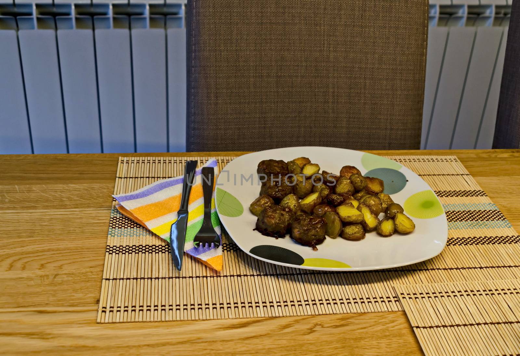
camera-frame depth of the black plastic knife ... 87.4 cm
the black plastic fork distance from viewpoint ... 86.8 cm
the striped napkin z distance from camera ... 89.9 cm
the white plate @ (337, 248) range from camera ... 82.2 cm
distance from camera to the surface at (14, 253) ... 81.2 cm
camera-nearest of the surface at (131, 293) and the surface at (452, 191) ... the surface at (131, 293)
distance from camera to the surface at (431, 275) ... 81.6 cm
